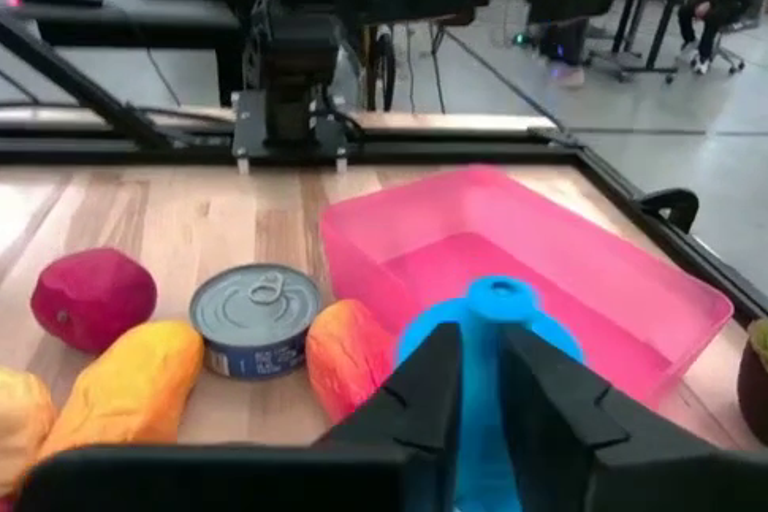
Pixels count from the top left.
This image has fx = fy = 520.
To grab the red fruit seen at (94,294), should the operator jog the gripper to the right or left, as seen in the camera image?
left
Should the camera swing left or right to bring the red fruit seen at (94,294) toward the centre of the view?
left
